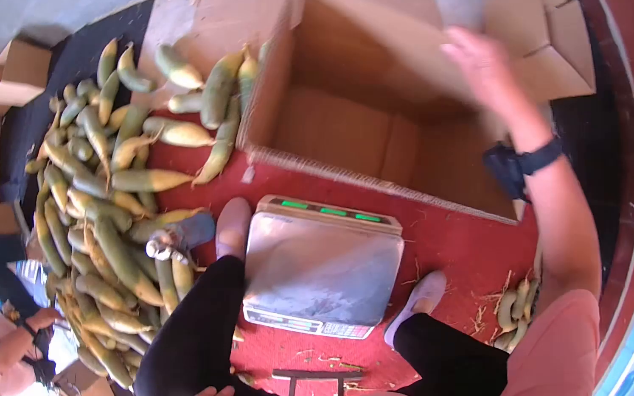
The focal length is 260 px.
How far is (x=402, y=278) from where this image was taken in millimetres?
646

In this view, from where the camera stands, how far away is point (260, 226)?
53.4 cm

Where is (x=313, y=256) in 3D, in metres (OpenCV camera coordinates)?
(-0.006, 0.124, 0.547)

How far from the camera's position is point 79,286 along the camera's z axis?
482mm

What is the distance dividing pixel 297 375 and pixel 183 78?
92.6 centimetres

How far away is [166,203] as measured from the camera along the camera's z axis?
62.2cm

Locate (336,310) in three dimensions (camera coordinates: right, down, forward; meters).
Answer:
(0.047, 0.253, 0.548)

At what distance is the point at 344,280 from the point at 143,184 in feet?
1.757

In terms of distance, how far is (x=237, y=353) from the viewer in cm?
67.8

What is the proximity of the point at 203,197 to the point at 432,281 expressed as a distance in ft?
2.108

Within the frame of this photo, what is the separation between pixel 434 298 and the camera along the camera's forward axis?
2.007 ft

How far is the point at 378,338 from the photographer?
66.9 centimetres

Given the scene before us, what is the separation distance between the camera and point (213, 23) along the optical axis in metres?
0.579

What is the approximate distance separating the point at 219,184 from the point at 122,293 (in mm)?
389

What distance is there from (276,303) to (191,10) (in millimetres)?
864

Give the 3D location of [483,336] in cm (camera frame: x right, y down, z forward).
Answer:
(60.3, 49.6, 69.4)

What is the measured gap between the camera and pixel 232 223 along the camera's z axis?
598mm

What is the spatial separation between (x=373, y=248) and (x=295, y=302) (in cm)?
21.1
